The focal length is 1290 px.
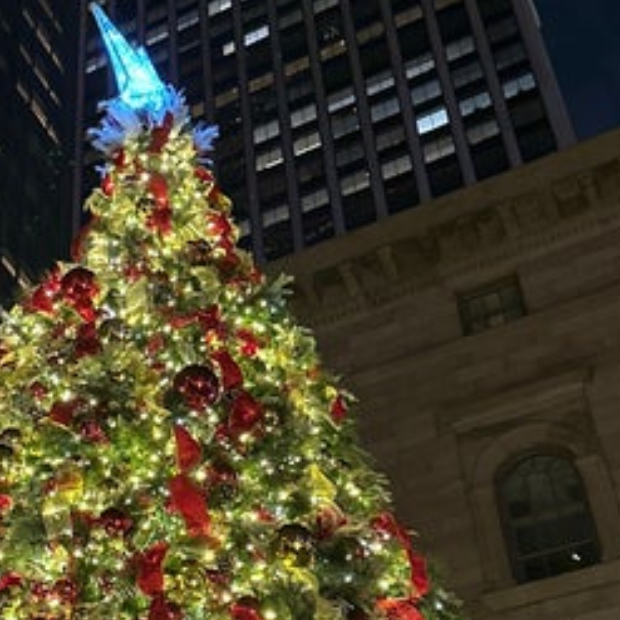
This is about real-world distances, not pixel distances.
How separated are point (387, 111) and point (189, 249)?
71.9m

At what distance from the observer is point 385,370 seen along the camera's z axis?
21.5 meters

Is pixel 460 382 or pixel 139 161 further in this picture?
pixel 460 382

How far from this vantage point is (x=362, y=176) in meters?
79.2

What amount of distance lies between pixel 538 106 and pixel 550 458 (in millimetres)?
62883

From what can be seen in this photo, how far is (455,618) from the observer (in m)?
9.06

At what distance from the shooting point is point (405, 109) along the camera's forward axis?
81908 millimetres

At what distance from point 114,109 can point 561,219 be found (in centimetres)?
1064

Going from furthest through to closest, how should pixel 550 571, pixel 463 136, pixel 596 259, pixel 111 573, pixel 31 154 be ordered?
pixel 463 136 > pixel 31 154 > pixel 596 259 > pixel 550 571 > pixel 111 573

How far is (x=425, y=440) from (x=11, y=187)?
40.1 m

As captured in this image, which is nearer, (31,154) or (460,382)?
(460,382)

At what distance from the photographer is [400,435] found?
807 inches

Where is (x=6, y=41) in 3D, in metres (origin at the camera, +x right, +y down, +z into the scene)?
(-14.80, -13.09, 62.59)

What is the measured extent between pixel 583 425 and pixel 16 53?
4962cm

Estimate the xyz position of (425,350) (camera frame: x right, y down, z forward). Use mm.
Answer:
(1856, 675, 21514)

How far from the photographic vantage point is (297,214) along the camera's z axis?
78866 millimetres

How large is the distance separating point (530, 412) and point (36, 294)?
10993 millimetres

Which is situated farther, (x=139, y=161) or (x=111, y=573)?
(x=139, y=161)

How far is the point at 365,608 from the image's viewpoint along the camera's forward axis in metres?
8.08

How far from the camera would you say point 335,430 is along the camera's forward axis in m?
9.78

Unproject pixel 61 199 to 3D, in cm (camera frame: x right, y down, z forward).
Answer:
(-1238, -552, 6385)

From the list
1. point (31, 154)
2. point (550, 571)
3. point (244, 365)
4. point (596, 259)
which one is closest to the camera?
point (244, 365)

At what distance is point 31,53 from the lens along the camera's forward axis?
65.4m
